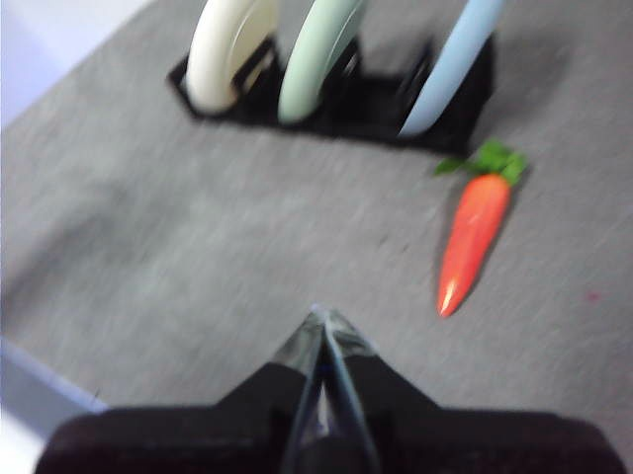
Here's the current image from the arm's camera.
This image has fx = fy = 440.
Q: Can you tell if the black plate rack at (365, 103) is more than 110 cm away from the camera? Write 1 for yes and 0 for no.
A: 0
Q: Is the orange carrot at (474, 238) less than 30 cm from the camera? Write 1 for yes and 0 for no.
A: 0
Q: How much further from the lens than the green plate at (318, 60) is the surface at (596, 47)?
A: 7.8 cm
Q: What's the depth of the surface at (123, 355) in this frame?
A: 44.4 cm
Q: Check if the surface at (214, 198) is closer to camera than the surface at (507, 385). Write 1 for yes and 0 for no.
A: 0
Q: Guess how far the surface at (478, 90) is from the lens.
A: 47.5 cm
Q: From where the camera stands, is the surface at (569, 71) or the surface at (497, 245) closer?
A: the surface at (497, 245)
